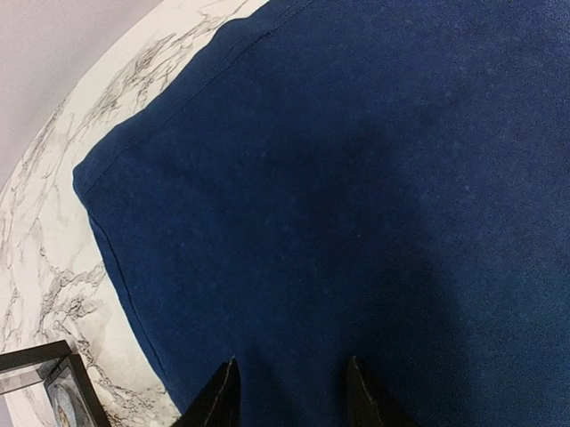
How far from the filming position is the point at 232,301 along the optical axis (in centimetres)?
11.5

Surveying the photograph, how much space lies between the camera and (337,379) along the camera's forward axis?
96 mm

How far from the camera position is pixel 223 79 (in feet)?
0.455

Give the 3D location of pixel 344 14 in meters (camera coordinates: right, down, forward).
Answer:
(0.026, -0.099, 0.121)

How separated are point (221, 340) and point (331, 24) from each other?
15.1 cm

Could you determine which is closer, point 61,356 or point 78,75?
point 61,356

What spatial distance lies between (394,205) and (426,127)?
3.2 centimetres

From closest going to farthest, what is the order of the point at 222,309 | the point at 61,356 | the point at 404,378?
the point at 404,378
the point at 222,309
the point at 61,356

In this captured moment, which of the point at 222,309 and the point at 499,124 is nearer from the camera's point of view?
the point at 499,124

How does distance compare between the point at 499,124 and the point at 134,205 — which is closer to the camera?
the point at 499,124

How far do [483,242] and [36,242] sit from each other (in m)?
0.310

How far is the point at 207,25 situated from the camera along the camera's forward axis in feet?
0.518

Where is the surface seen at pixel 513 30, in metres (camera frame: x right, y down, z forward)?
(0.098, -0.083, 0.089)

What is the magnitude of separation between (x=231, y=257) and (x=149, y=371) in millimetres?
80

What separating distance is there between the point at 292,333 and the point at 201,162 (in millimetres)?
84

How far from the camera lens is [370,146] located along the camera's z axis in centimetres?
10.6

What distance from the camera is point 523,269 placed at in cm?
7.9

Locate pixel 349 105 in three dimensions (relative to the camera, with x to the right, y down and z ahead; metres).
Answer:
(0.023, -0.045, 0.111)

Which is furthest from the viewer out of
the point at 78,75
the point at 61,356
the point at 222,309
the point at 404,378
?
the point at 78,75

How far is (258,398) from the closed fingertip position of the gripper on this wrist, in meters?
0.025

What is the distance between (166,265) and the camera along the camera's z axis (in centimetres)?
13.1

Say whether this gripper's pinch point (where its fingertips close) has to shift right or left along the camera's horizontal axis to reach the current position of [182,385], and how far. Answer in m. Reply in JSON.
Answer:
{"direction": "left", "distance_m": 0.051}

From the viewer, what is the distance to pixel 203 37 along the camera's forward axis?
0.156 metres

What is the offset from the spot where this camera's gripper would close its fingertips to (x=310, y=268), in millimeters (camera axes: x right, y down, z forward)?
(6, -36, 13)

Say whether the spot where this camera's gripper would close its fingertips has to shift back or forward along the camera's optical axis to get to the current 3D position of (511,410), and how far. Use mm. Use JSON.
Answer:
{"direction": "back", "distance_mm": 23}

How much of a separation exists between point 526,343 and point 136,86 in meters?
0.247

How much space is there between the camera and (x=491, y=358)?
77 mm
